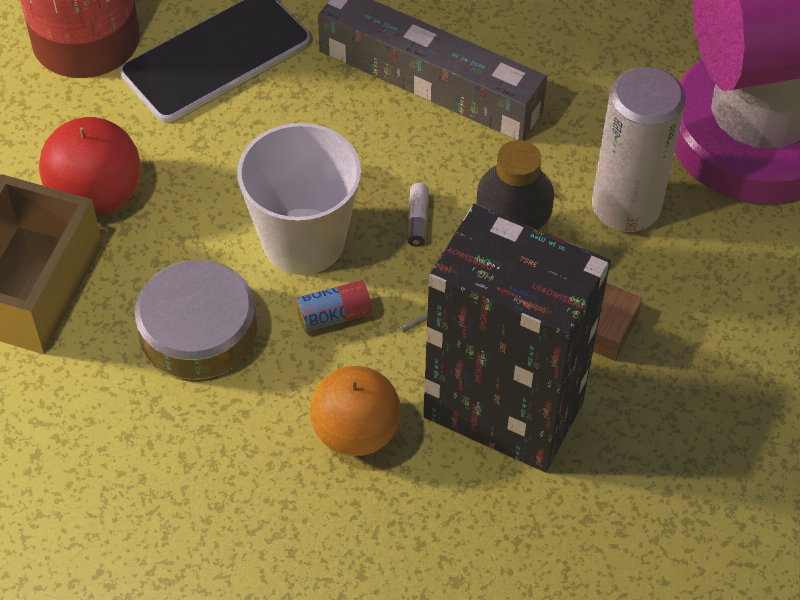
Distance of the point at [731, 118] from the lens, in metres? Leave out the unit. 1.29
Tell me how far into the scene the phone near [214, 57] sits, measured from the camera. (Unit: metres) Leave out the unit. 1.38
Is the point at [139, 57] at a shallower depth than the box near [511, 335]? no
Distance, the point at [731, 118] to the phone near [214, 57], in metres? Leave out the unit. 0.41
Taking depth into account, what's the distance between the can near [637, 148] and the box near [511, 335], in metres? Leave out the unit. 0.22
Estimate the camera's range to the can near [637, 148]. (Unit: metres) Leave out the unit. 1.21
